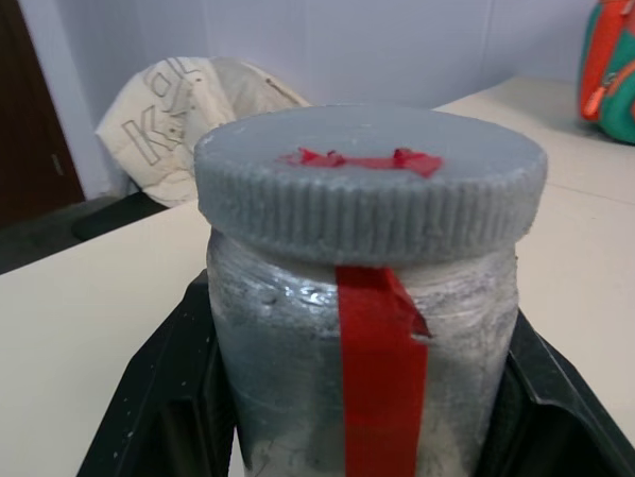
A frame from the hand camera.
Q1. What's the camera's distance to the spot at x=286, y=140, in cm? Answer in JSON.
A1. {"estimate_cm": 6.5}

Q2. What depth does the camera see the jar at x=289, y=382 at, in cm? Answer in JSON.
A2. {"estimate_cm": 5.7}

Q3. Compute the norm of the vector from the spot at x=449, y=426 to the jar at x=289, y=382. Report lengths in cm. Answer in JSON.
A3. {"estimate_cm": 2.4}

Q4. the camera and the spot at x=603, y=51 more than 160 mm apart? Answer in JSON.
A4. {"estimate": true}

